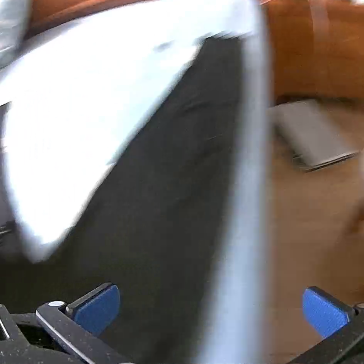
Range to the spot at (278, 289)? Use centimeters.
roughly 70.8 centimeters
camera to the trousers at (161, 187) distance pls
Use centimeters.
roughly 38.6 centimeters
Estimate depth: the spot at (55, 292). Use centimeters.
roughly 32.1 centimeters
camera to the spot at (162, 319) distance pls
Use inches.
roughly 11.2 inches
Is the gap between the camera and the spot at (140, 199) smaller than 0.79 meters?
yes
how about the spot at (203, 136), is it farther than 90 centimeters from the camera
no
